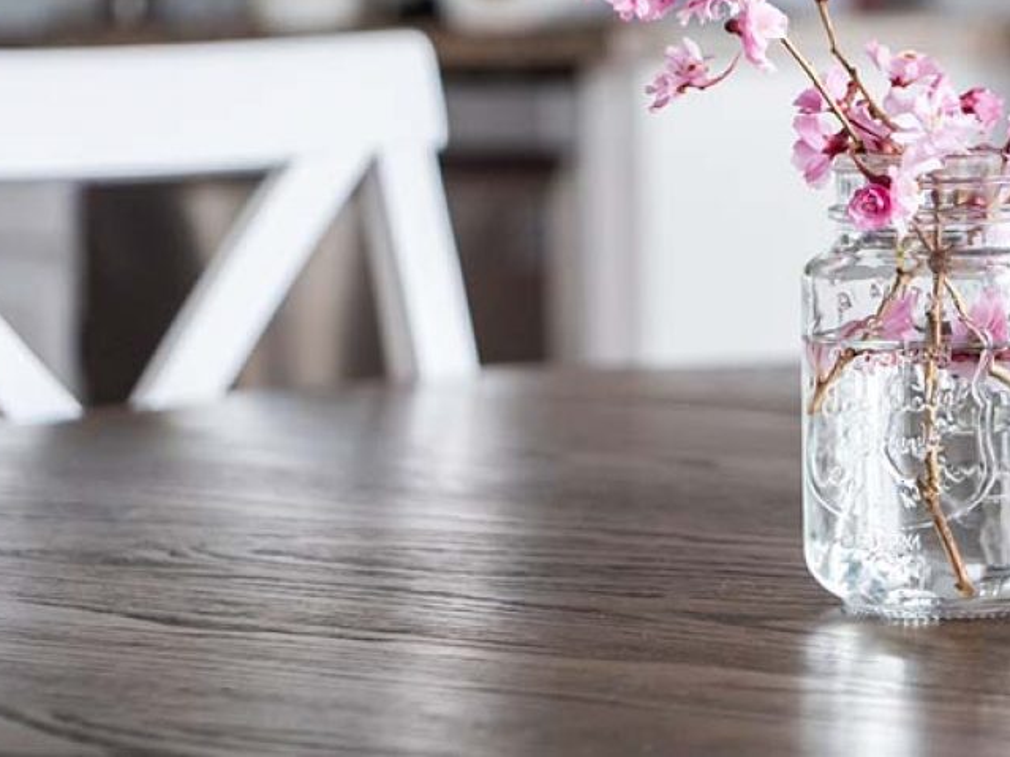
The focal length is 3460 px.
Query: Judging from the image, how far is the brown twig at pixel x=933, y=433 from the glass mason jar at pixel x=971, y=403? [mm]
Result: 16 mm
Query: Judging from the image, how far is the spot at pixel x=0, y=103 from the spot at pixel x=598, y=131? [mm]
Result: 1341 mm
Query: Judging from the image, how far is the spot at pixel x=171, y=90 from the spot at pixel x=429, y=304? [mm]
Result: 168 mm
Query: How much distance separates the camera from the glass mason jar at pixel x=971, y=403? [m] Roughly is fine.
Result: 1.08 m
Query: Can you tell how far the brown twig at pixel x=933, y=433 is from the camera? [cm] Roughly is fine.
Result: 107 cm
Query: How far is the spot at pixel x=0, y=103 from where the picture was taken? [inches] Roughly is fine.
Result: 65 in
